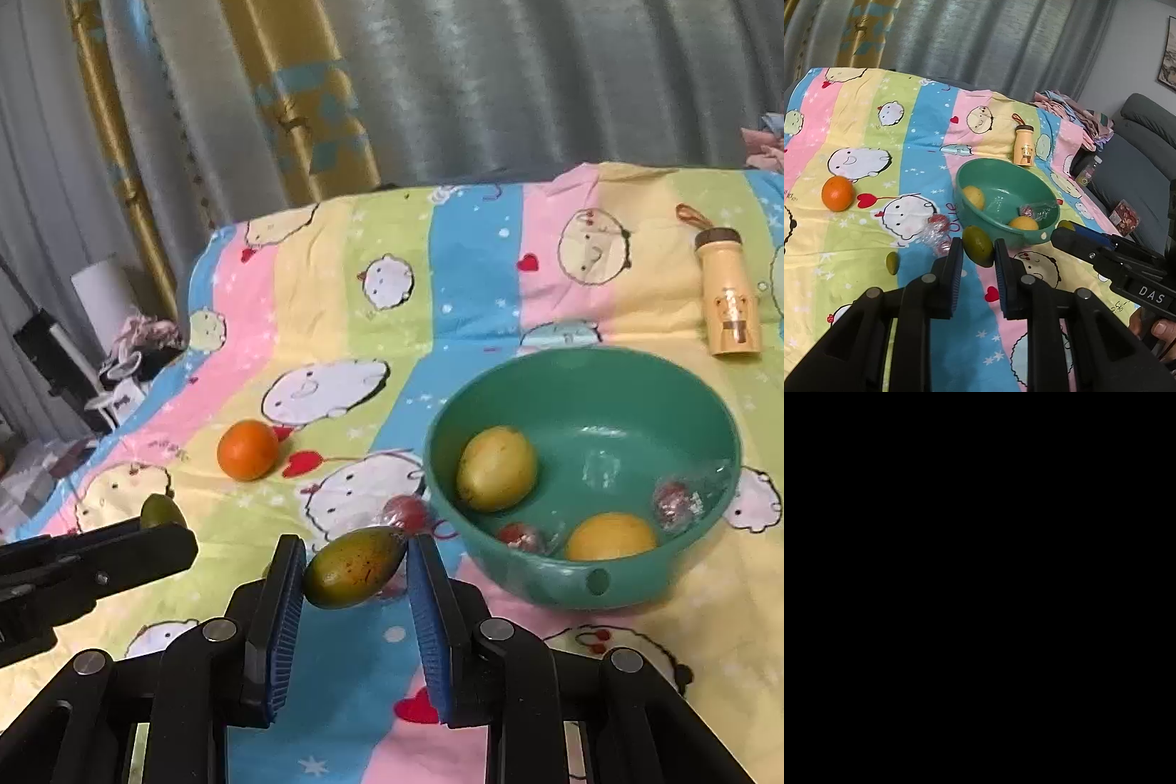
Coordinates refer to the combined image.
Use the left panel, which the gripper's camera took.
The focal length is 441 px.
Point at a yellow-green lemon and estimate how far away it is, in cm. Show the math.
Pixel: (496, 469)
Endpoints: (497, 427), (497, 512)
Size in the image = 512 - 427 = 85 px
Real size ≈ 6.0 cm
Distance from the camera = focal length × real size / size in the image = 441 × 6.0 / 85 = 31.1 cm
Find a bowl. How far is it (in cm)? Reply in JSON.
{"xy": [630, 403], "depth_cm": 29.8}
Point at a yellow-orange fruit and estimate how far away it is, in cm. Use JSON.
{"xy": [612, 536], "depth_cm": 20.6}
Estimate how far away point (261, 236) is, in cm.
67.1
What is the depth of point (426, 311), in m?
0.571
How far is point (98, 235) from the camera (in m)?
1.162
